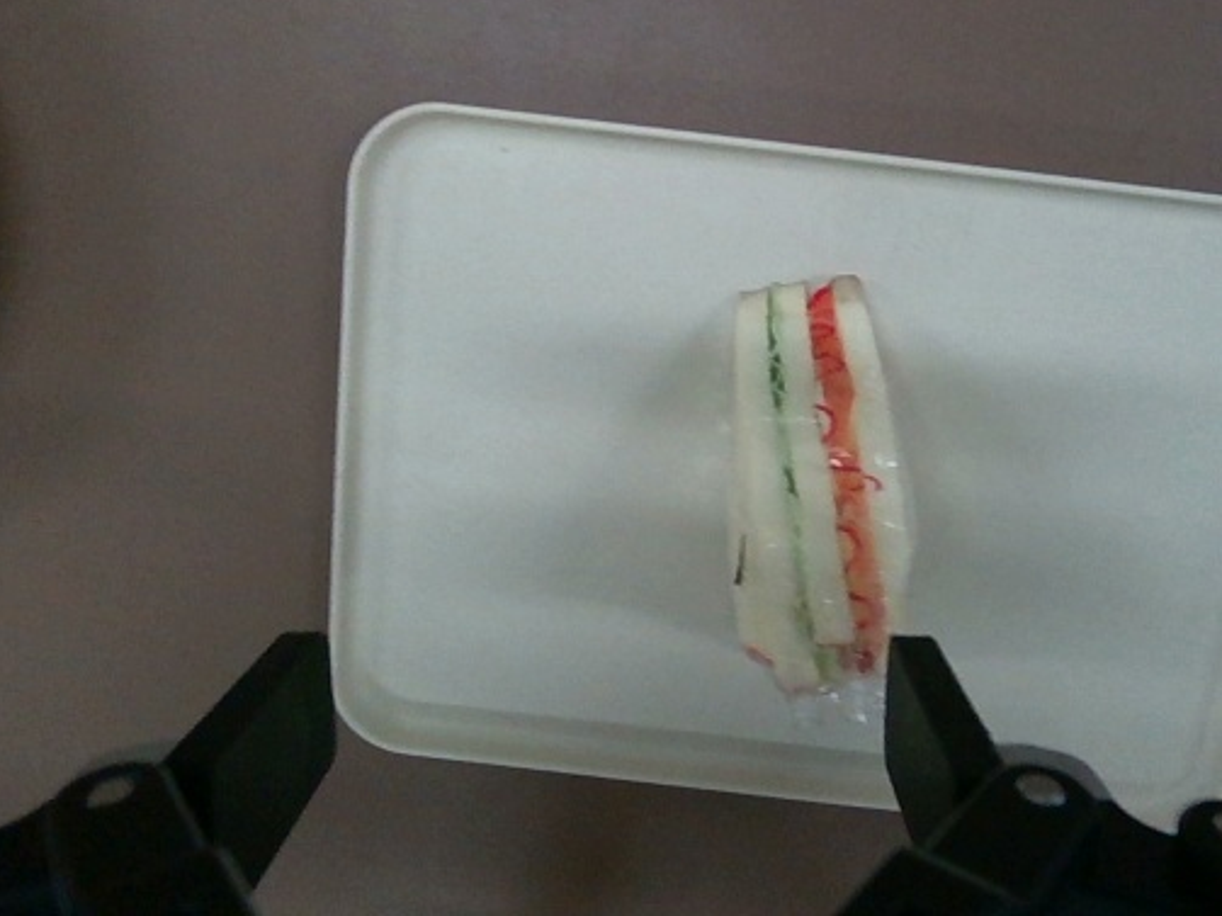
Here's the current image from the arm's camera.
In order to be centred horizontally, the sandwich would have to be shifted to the left.
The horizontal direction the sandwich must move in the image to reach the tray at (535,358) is left.
